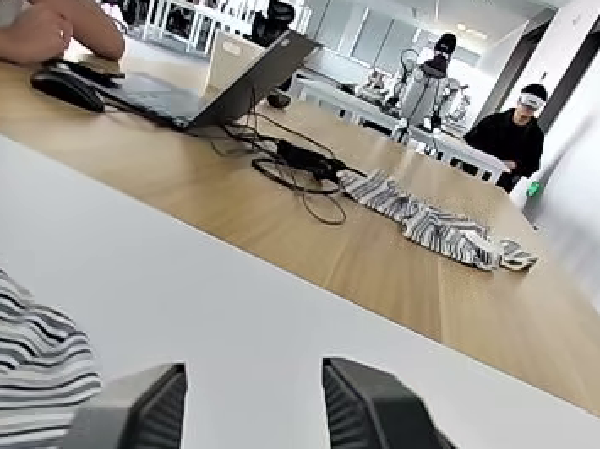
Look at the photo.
(1) Would you say pixel (256, 125) sits under 180cm away from the camera? Reply YES or NO.
Solution: YES
(2) Does pixel (349, 232) fall at a range of less than 50cm from the camera? Reply YES or NO.
Solution: NO
(3) How far away does pixel (543, 380) sit from the point where this was shot in cm?
Solution: About 47.6cm
